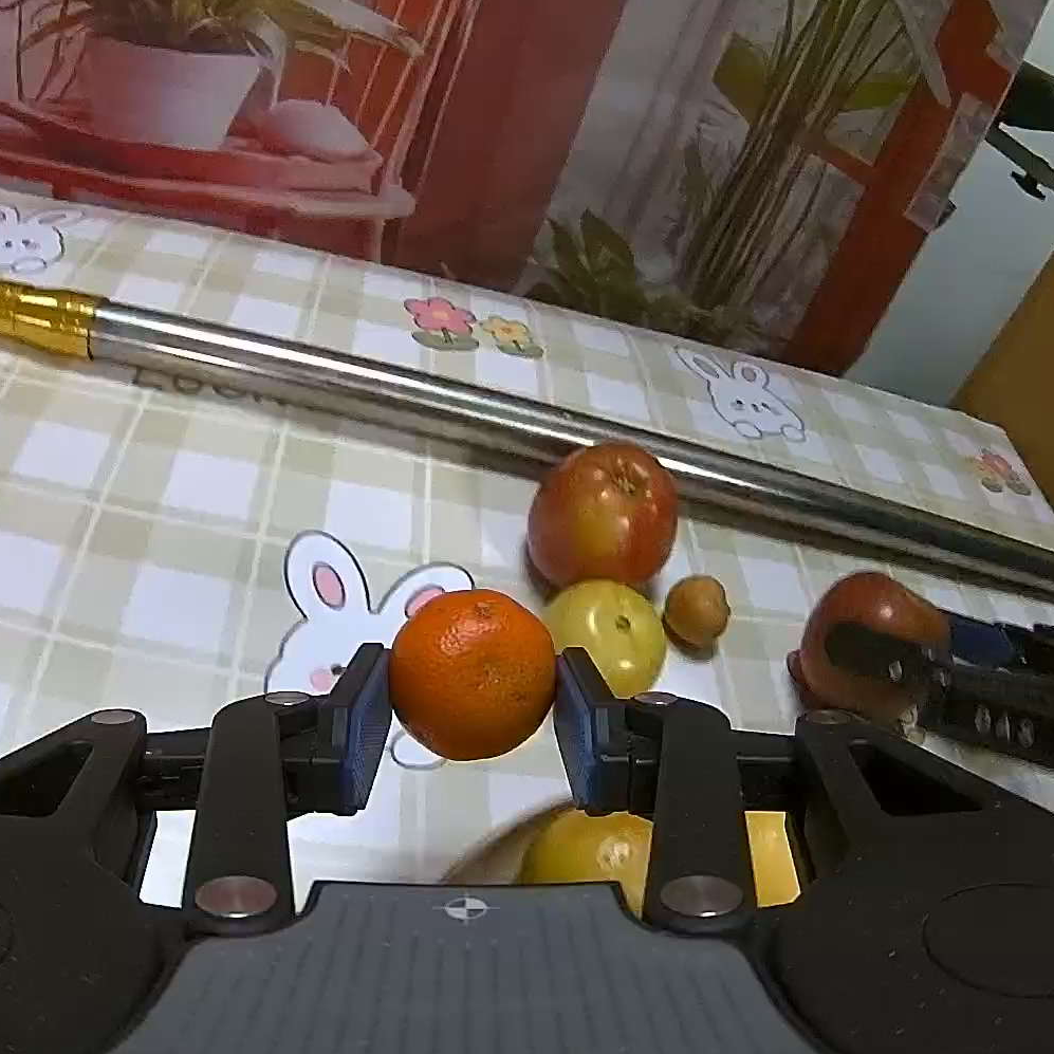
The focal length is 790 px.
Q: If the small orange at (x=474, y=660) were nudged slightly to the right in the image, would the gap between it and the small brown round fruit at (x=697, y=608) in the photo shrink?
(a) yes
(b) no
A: a
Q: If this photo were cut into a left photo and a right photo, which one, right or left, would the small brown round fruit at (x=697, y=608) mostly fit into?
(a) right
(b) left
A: a
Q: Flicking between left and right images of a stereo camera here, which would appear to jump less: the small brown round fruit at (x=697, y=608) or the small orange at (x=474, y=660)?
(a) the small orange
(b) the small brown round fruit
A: b
